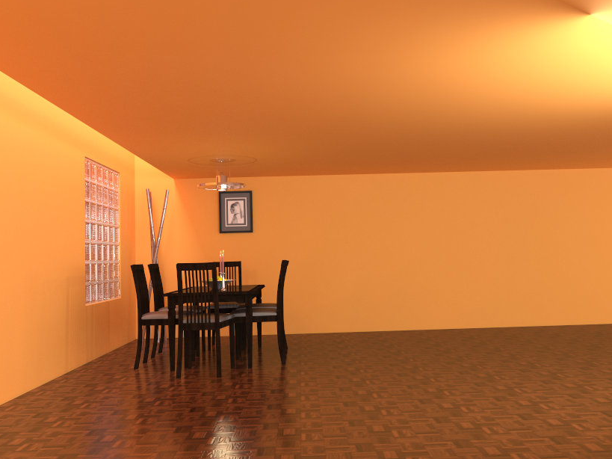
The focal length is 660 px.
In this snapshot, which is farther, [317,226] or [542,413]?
[317,226]

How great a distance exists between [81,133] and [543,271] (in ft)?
16.3

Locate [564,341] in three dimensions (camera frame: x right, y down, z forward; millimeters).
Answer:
(2323, 1003, 5936)

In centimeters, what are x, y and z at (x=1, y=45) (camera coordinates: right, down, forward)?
(-125, -75, 273)

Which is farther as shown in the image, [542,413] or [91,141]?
[91,141]

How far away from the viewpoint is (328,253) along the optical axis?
7.23m

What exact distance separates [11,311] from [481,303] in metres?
4.85

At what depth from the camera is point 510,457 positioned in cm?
264

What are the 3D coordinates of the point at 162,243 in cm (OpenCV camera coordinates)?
(-155, 15, 722)

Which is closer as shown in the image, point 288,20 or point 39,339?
point 288,20

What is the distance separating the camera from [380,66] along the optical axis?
3153 millimetres

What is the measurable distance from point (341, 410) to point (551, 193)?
15.4 ft

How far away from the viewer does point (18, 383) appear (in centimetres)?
421

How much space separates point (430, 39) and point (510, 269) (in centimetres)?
495

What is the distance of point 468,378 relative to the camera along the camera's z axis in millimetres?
4311

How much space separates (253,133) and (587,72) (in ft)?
7.57

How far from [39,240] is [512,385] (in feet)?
10.7

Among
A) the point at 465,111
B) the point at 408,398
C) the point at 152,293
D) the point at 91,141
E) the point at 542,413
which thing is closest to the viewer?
the point at 542,413

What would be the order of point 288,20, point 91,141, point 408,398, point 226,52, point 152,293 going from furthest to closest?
point 152,293
point 91,141
point 408,398
point 226,52
point 288,20

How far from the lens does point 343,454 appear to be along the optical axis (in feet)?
9.03

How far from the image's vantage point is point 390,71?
323 centimetres

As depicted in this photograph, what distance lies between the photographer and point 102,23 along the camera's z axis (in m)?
2.50

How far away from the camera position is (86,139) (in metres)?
5.63
